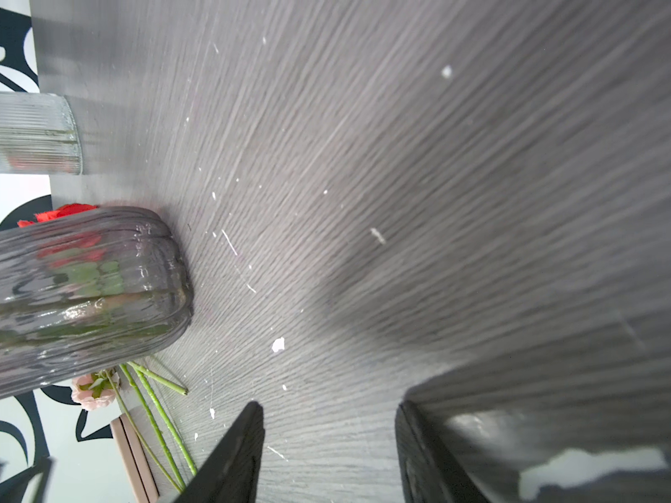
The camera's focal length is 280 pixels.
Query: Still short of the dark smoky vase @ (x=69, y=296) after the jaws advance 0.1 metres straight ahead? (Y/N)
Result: N
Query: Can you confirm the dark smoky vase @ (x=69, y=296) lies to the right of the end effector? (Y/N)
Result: N
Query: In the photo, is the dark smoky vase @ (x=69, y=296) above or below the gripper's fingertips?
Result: above
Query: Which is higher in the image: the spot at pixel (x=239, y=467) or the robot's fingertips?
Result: the robot's fingertips
